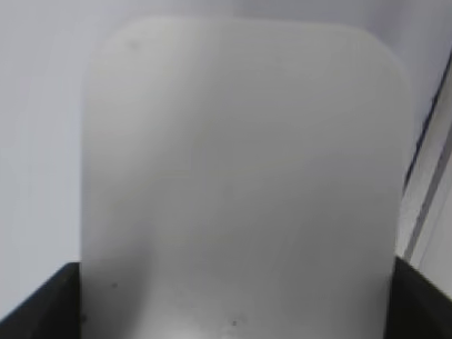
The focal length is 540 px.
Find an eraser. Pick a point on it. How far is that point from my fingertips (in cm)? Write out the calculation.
Where the fingertips would meet: pixel (230, 295), depth ≈ 12.1 cm
Eraser: pixel (239, 190), depth ≈ 10.2 cm
Forward = object depth - fingertip depth = 10.2 - 12.1 = -1.9 cm
Right of the fingertips ≈ 0.2 cm
Down from the fingertips ≈ -2.4 cm
Distance = sqrt(forward^2 + right^2 + down^2) = sqrt((-1.9)^2 + 0.2^2 + (-2.4)^2) = 3.1 cm
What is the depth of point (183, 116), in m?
0.100
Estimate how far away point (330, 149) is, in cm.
10.2
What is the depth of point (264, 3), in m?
0.221
